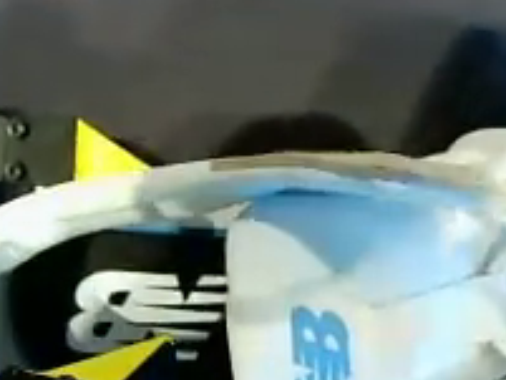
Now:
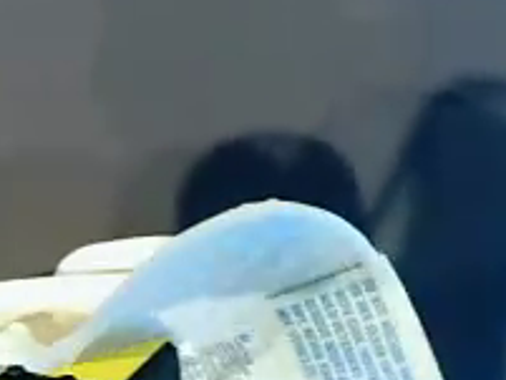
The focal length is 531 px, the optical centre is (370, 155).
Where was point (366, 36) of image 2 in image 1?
out of view
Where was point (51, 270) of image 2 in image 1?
[432, 152]
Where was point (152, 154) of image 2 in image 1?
out of view
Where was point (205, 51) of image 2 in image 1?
out of view
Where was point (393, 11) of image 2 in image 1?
out of view
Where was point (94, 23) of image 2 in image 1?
out of view
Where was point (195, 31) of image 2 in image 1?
out of view
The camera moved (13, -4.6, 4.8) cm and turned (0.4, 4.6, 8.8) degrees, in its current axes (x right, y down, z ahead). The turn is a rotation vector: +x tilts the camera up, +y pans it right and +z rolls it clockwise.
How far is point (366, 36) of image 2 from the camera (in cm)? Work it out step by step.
Match in image 1: out of view, so can't triangulate
Depth ≈ 22.1 cm
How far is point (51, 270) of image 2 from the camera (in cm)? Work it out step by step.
Match in image 1: (432, 152)
Lens distortion: too large to triangulate
Depth ≈ 17.4 cm
